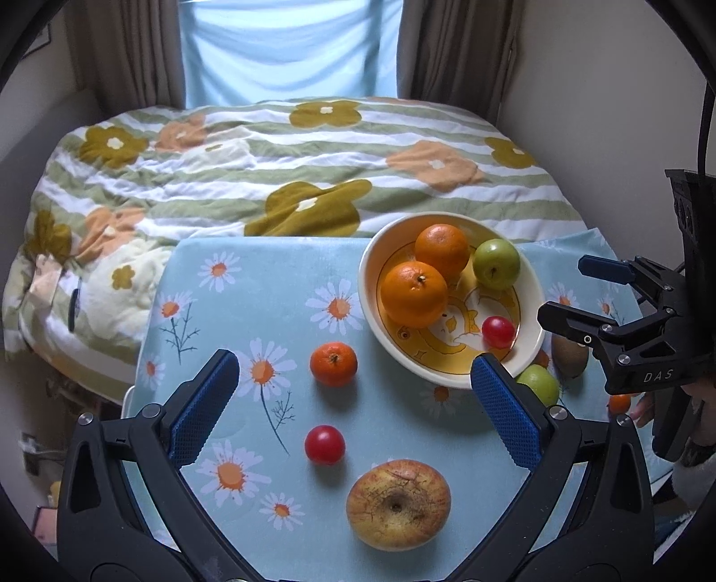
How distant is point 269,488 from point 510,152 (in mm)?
1126

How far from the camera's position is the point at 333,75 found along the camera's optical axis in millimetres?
1148

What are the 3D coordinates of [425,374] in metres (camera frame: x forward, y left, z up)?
(0.199, -0.053, -0.078)

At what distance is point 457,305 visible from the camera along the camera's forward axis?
27.1 cm

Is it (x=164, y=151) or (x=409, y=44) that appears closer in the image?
(x=164, y=151)

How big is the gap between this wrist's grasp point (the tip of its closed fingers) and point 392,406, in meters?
0.122

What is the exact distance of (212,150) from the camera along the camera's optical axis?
2.467ft

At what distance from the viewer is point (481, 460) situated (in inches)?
7.29

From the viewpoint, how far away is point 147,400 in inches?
7.29

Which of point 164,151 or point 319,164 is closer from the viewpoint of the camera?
point 319,164

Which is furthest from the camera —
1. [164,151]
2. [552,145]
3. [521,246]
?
[552,145]

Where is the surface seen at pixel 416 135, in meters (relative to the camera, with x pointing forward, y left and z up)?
(0.843, -0.204, 0.469)

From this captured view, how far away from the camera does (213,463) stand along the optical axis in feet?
0.565

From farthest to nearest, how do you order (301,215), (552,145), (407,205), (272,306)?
(552,145) → (407,205) → (301,215) → (272,306)

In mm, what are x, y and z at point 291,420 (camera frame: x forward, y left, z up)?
(205, 54, -124)

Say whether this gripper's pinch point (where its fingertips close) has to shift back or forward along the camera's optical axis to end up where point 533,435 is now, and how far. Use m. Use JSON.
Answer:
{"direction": "back", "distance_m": 0.073}

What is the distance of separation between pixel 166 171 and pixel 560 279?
1.055 m

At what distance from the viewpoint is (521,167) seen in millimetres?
778

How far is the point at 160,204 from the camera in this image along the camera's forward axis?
0.634m

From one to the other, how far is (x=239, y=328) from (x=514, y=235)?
626mm

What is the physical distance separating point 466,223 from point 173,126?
119.3cm

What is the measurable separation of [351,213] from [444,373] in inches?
17.05

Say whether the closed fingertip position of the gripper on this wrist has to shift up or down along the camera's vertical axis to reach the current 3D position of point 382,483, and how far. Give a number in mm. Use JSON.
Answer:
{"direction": "down", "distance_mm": 99}

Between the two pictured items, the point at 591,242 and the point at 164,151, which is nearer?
the point at 591,242

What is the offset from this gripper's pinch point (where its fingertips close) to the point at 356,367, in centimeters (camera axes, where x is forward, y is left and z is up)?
(9.0, -0.1, -4.3)

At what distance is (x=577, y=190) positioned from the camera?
2.522 feet

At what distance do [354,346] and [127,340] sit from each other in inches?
19.95
